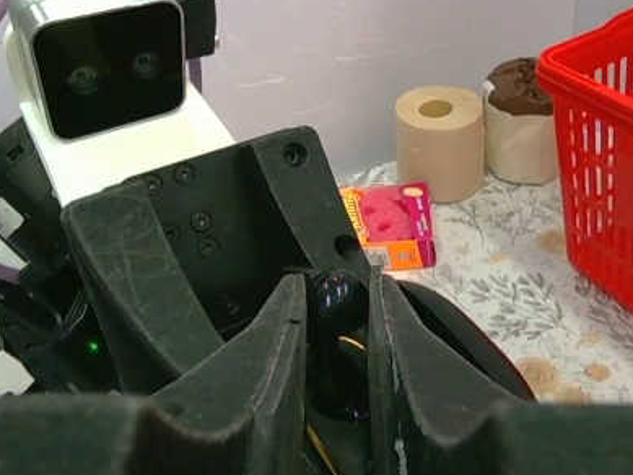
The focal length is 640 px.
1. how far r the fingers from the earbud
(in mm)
15 millimeters
